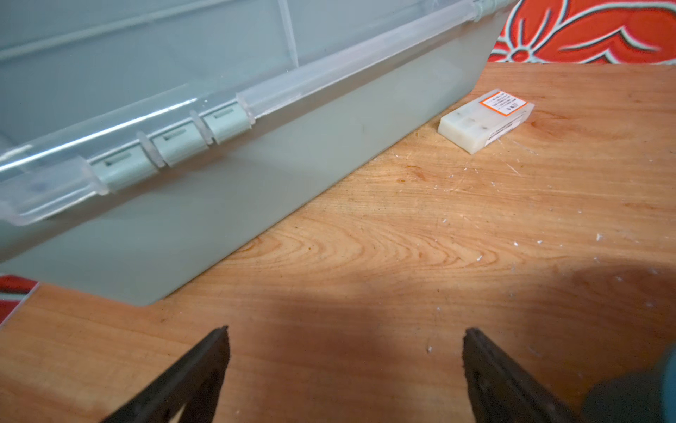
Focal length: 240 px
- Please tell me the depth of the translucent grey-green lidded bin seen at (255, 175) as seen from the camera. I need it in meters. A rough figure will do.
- 0.14 m from the camera.
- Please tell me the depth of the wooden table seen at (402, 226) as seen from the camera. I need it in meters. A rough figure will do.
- 0.19 m from the camera.
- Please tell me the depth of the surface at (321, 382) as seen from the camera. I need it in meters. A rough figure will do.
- 0.14 m from the camera.
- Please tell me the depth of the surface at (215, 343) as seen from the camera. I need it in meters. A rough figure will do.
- 0.09 m from the camera.
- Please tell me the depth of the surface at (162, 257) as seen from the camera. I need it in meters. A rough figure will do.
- 0.13 m from the camera.
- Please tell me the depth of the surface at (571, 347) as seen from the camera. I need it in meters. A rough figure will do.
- 0.14 m from the camera.
